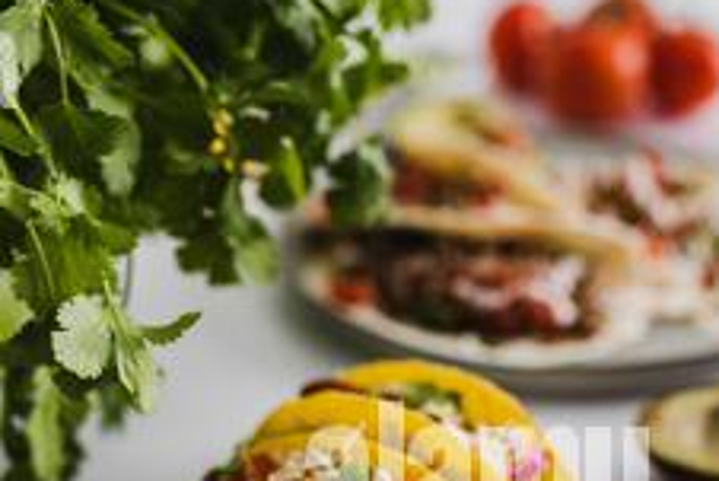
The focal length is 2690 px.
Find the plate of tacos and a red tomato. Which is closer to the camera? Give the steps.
Plate of tacos: pixel (558, 253), depth ≈ 138.1 cm
Red tomato: pixel (596, 74), depth ≈ 154.6 cm
Compare the depths: 138.1 < 154.6
Answer: plate of tacos
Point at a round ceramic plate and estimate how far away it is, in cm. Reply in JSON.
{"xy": [586, 371], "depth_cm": 125.4}
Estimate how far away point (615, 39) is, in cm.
156.1
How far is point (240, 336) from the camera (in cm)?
131.5
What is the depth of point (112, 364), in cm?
102.2
